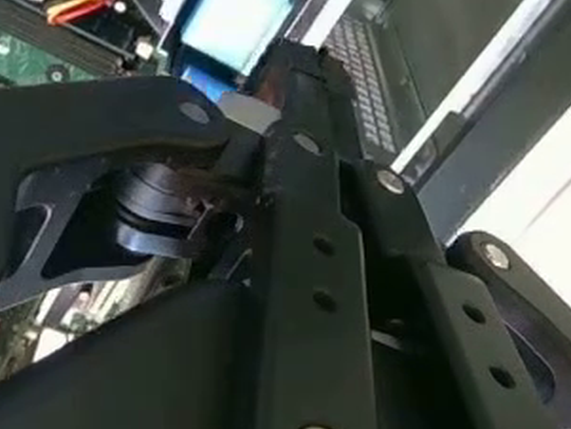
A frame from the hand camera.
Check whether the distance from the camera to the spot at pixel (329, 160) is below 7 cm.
no

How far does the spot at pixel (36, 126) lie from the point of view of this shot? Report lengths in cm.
~9.0 cm

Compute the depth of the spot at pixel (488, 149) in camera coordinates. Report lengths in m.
~0.208 m

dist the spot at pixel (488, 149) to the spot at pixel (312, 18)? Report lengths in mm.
~60 mm

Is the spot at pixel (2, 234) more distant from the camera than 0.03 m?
yes

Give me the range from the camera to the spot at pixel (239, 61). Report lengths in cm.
~20.7 cm

